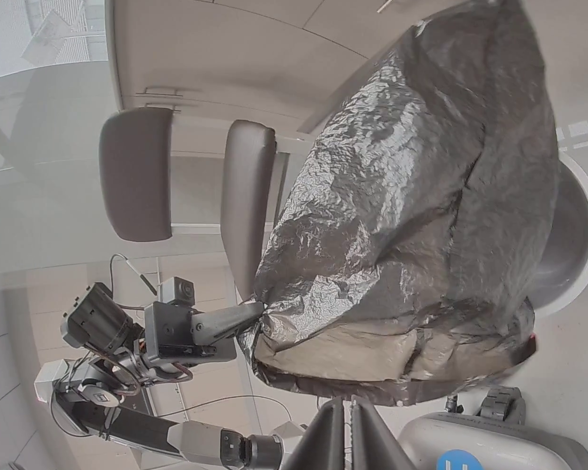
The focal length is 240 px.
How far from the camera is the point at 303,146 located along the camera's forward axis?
0.445 meters

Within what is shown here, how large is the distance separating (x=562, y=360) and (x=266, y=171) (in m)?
0.683

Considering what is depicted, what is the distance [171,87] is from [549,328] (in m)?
1.167

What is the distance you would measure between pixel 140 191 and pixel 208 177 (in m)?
0.530

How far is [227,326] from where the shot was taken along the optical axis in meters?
0.203

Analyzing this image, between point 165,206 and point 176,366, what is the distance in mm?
623

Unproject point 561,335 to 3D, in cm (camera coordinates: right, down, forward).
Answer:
(51.2, 17.9, 26.9)

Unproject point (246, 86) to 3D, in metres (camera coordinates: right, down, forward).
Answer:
(-0.167, -0.478, 0.752)

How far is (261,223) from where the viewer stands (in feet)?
1.509

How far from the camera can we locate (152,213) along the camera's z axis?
2.347 feet

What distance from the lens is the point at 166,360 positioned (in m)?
0.183

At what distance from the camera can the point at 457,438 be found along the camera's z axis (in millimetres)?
255

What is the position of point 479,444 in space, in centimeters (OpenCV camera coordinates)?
(27.6, 32.1, 22.0)

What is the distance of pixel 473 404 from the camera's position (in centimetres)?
40.0

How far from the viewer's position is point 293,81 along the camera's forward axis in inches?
29.24

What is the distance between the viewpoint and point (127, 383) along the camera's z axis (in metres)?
0.239

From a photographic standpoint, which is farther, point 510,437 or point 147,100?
point 147,100

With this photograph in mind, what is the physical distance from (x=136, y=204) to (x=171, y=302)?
57.9 cm

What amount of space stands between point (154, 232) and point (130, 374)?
23.03 inches
